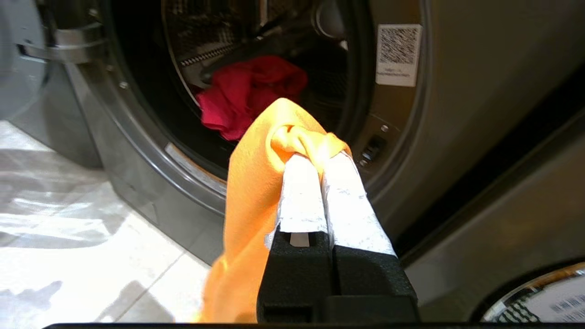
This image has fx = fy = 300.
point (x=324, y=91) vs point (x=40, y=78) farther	point (x=324, y=91)
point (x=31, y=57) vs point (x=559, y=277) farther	point (x=31, y=57)
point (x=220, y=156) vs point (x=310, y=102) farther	point (x=310, y=102)
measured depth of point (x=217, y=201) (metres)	0.58
